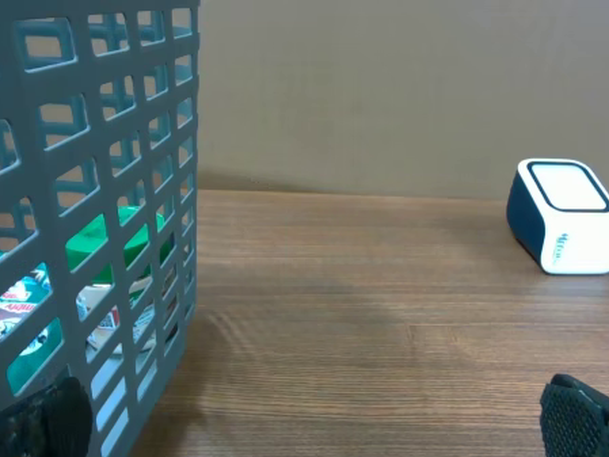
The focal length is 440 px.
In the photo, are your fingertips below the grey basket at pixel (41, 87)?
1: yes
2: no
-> 1
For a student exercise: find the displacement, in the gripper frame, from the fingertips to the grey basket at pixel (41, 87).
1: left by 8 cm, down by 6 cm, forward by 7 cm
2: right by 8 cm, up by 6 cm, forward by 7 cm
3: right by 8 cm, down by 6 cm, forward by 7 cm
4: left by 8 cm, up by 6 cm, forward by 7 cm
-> 4
